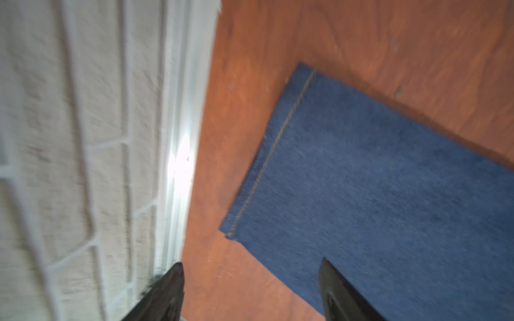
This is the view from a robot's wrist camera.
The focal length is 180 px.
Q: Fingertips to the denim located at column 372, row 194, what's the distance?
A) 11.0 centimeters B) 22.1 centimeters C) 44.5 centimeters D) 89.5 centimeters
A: A)
